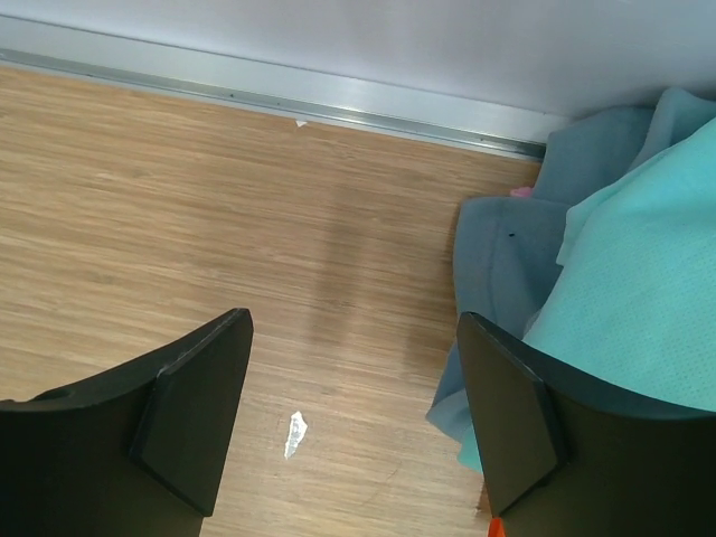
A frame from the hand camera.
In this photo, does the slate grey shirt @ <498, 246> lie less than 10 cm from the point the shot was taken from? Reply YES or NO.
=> NO
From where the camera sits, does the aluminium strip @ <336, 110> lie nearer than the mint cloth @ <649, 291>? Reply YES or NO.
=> NO
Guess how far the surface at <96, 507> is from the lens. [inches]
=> approx. 2.7 in
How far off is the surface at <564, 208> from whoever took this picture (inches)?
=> approx. 9.0 in
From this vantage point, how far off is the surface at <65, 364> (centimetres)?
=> approx. 26.9 cm
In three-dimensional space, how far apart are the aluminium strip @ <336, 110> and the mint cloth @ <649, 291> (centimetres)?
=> approx. 19.9 cm
